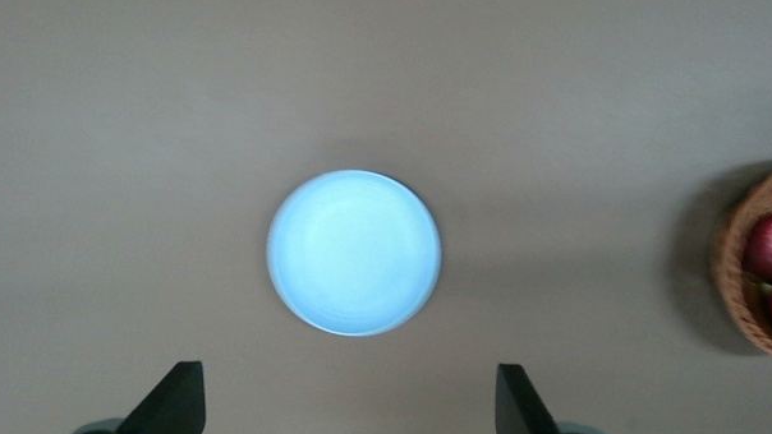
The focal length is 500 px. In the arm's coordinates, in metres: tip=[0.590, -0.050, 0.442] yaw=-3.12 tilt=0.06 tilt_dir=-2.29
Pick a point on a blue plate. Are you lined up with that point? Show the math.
Blue plate: pixel (353, 254)
Where the gripper would land: (359, 240)
Error right in the picture ≈ -0.007 m
Error up in the picture ≈ -0.017 m
Picture right, in the arm's axes = (cos(yaw), sin(yaw)) = (cos(-3.12), sin(-3.12)) = (-1.000, -0.022)
Picture up, in the arm's axes = (-sin(yaw), cos(yaw)) = (0.022, -1.000)
Move = error right · picture right + error up · picture up = -0.007 · (-1.000, -0.022) + (-0.017) · (0.022, -1.000) = (0.007, 0.017) m
Target = tip + move = (0.590, -0.050) + (0.007, 0.017) = (0.597, -0.033) m
Distance to move = √(0.007² + 0.017²) = 0.018 m
Lined up (within 0.02 m)? 0.018 < 0.02, so yes
